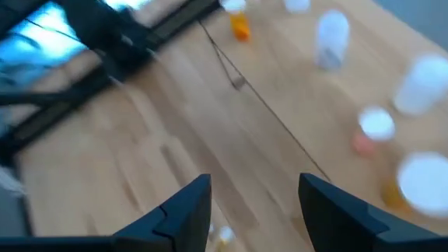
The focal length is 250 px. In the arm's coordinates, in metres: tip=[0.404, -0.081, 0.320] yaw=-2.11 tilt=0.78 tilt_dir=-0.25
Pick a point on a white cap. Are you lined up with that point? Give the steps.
White cap: pixel (433, 183)
Going straight down, the gripper lands at: (297, 225)
Gap right in the image ≈ 0.114 m
Gap up in the image ≈ 0.017 m
Image right, in the arm's axes = (cos(yaw), sin(yaw)) = (cos(-2.11), sin(-2.11)) = (-0.513, -0.858)
Image up, in the arm's axes = (-sin(yaw), cos(yaw)) = (0.858, -0.513)
Move = gap right * image right + gap up * image up = 0.114 * (-0.513, -0.858) + 0.017 * (0.858, -0.513) = (-0.044, -0.107) m
Target = tip + move = (0.404, -0.081) + (-0.044, -0.107) = (0.360, -0.188) m
Length of the move = sqrt((-0.044)^2 + (-0.107)^2) = 0.116 m
Lined up (within 0.02 m)? 0.116 >= 0.02, so no
